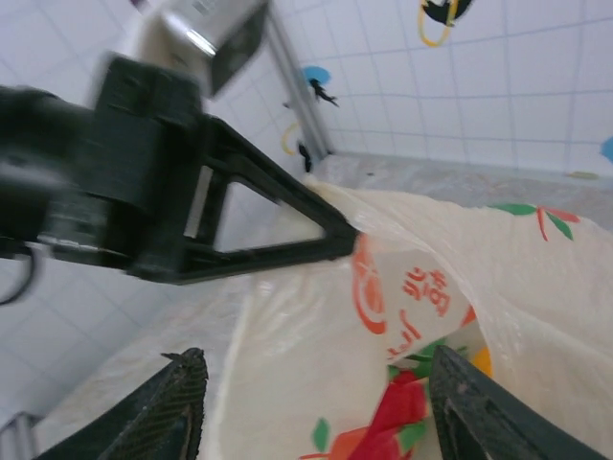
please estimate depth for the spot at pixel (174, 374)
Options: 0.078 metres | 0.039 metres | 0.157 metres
0.078 metres

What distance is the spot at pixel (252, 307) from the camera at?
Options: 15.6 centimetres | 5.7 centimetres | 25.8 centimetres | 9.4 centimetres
15.6 centimetres

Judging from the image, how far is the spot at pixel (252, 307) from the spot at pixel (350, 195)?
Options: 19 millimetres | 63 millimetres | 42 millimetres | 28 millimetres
63 millimetres

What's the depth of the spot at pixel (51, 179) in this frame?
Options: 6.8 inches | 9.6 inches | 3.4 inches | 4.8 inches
4.8 inches

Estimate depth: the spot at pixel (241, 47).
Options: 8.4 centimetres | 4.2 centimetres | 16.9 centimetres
16.9 centimetres

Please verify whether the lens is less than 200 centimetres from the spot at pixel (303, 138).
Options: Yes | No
Yes

